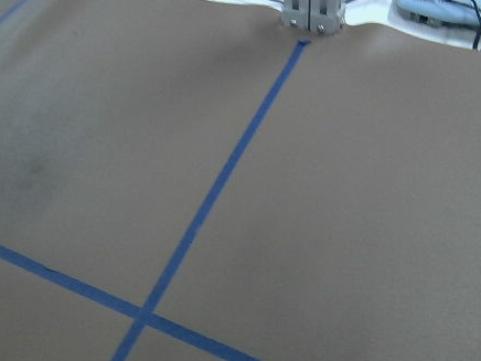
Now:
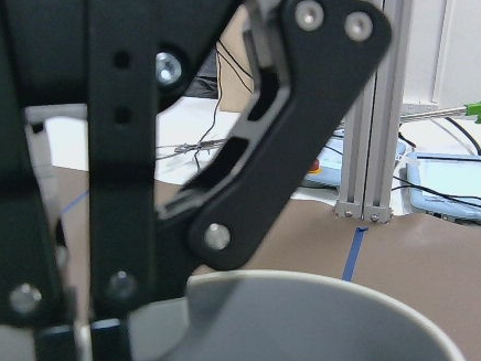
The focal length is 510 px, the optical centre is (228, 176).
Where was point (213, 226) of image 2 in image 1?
out of view
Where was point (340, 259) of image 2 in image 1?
[267, 81]
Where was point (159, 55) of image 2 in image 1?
out of view
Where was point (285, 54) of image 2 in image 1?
out of view
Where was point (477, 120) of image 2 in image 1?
out of view
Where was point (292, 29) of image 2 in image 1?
out of view
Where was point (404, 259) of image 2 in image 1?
[338, 80]
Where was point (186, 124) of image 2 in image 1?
out of view
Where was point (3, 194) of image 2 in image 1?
out of view
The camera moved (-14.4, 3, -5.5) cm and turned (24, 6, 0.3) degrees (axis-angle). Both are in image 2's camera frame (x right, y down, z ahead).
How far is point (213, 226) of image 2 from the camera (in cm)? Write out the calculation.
Match in image 1: out of view, so can't triangulate
Depth ≈ 9.9 cm
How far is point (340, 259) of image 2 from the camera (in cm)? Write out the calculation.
Match in image 1: (267, 81)
Lens distortion: small
With the camera's turn undone = (267, 81) rotated by (-24, -6, -0.3) degrees = (213, 298)
Disparity in x = 213 − 340 = -127 px
Pixels from centre = 213 − 228 = -15 px
Depth = (focal length × move right − pixels from centre × move ahead) / disparity = (510 × (-14.4) − (-15) × (-5.5)) / (-127) = (-7344 − 82.5) / (-127) = -7426.5 / (-127) = 58.5 cm
